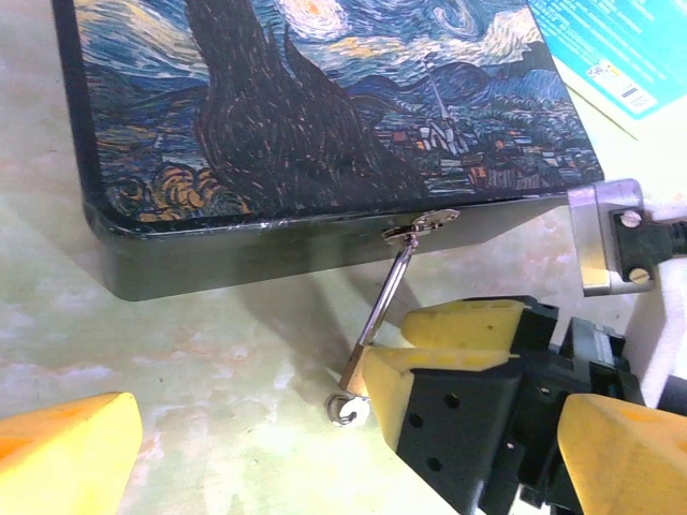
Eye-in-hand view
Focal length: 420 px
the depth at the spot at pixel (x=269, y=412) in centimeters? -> 19.6
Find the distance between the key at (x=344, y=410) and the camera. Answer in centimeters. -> 20.8
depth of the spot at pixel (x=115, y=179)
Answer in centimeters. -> 11.3
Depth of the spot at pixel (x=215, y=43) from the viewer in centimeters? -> 14.1
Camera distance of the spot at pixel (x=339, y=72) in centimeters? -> 16.3
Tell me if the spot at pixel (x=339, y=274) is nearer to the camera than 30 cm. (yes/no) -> Yes
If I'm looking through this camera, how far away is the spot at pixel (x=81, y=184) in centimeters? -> 11.1
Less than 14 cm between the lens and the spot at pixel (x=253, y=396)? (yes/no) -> No
